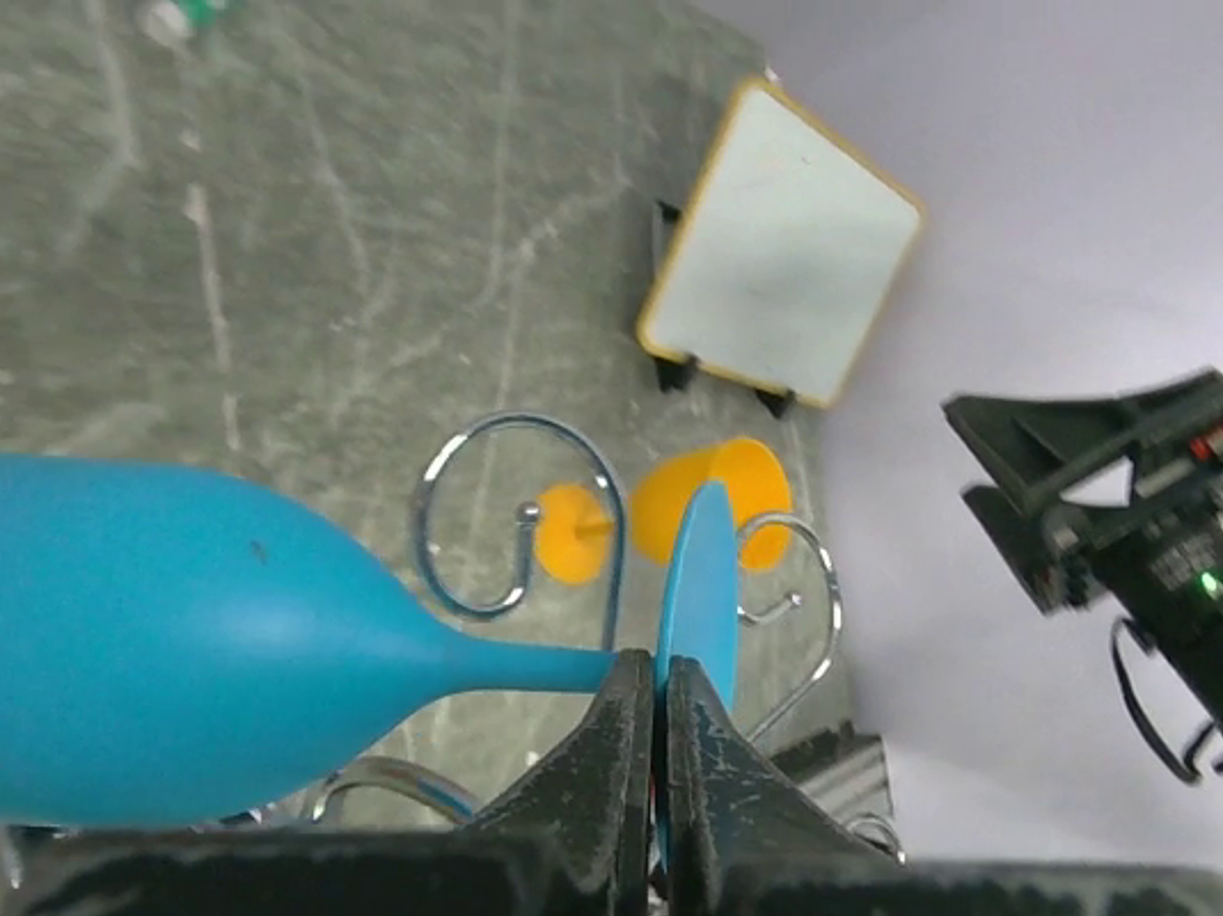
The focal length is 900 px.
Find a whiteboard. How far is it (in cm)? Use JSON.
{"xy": [793, 239], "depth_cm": 74.5}
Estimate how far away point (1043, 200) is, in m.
0.81
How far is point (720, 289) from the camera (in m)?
0.72
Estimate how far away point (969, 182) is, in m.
0.85
